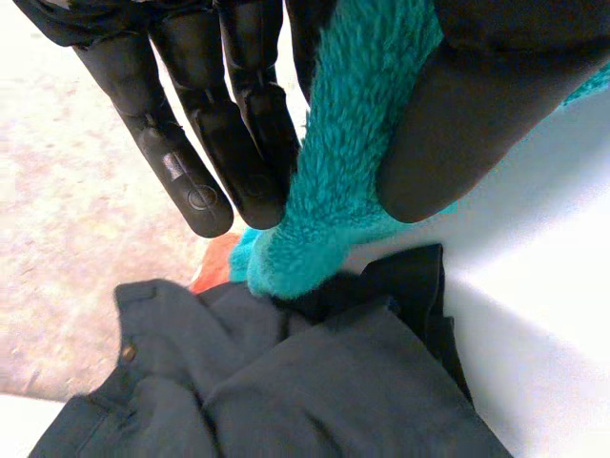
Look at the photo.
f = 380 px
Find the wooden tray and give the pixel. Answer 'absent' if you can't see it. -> absent
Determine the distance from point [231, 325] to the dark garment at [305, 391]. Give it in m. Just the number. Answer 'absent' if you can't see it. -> 0.117
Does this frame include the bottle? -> no
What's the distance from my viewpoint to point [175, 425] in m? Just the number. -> 0.266
